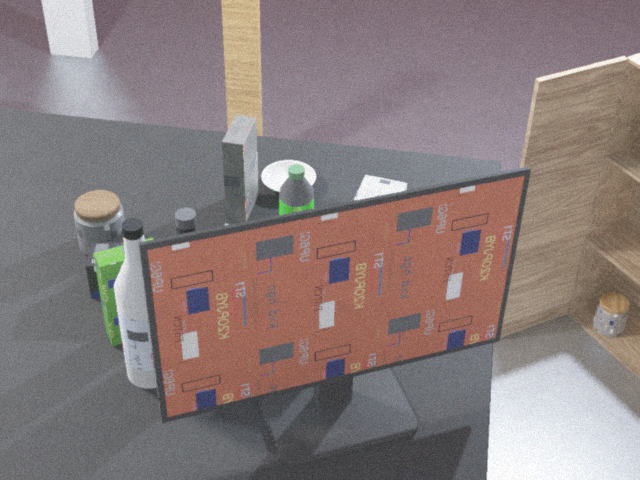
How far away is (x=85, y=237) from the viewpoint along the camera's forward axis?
1794 millimetres

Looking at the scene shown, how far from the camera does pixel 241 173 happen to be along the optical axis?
1837 mm

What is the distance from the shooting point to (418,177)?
2032 mm

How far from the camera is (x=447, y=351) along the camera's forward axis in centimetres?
154.9

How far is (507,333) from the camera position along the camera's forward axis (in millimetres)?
2931

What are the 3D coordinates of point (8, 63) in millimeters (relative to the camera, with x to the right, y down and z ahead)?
(-1270, -720, 4100)

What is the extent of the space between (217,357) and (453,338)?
1.226ft

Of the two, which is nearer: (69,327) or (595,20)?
(69,327)

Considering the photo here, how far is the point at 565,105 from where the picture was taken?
96.82 inches

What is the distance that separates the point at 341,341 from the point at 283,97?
2582 millimetres

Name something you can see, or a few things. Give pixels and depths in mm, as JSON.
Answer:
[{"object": "jar", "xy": [98, 219], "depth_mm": 1767}]

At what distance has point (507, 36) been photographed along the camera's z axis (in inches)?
171.14

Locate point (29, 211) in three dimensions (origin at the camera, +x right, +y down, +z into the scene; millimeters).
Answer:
(-556, -55, 1926)

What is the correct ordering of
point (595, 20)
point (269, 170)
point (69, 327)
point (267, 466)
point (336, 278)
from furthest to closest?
point (595, 20)
point (269, 170)
point (69, 327)
point (267, 466)
point (336, 278)

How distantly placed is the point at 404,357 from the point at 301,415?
181 millimetres

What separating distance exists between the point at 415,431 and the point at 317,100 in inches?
100.26

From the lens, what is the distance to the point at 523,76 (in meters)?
4.087

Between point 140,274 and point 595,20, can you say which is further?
point 595,20
